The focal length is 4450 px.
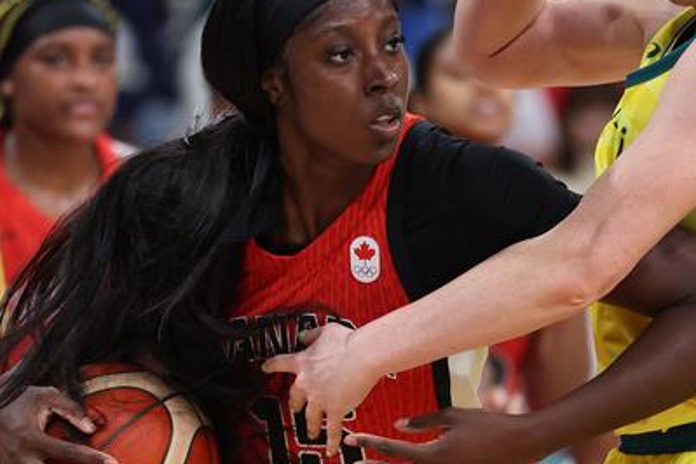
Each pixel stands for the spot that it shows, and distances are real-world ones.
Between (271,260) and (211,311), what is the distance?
13cm

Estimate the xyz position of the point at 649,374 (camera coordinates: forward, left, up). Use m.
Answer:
(6.66, -0.45, -0.21)

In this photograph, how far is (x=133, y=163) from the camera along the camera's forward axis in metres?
7.49

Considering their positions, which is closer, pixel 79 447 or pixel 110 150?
pixel 79 447

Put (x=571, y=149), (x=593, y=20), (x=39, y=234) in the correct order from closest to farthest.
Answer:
(x=593, y=20)
(x=39, y=234)
(x=571, y=149)

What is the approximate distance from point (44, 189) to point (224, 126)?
7.21 ft

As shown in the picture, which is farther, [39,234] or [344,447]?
[39,234]

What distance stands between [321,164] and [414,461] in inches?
31.4

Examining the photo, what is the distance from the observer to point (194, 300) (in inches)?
283

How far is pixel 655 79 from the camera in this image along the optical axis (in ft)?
23.3

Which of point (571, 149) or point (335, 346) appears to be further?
point (571, 149)

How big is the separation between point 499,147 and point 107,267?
67 cm

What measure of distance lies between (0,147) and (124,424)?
2643 millimetres

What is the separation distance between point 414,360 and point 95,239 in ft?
3.07

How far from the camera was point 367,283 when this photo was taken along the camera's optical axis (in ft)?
23.5

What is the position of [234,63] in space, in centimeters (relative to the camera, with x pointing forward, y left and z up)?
(721, 18, 27)

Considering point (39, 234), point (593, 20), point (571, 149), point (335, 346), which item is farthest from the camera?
point (571, 149)

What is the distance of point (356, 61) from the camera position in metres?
7.02

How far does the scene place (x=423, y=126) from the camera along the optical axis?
291 inches

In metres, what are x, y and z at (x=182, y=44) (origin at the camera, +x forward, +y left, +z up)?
(19.14, 0.71, 0.81)

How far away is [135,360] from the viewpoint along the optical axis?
7.41 metres

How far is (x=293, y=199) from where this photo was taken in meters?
7.31

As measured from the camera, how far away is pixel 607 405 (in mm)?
6698
